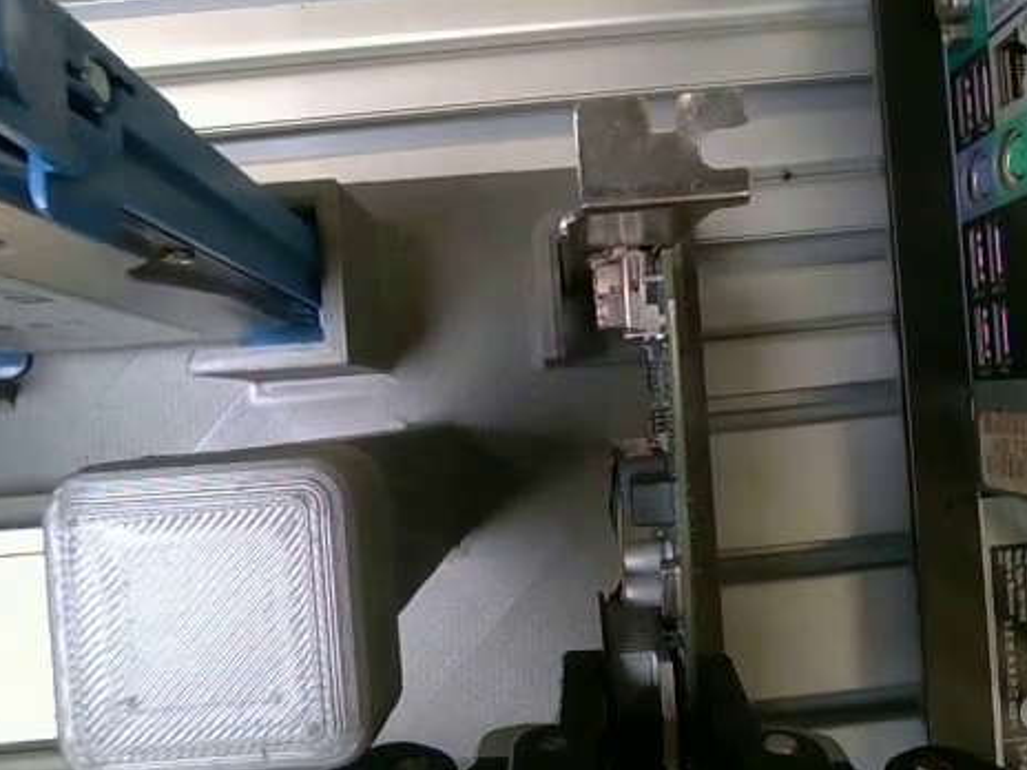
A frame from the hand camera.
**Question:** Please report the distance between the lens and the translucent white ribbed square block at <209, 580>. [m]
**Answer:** 0.076 m.

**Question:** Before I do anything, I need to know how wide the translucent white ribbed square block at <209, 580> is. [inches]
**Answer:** 1.1 in.

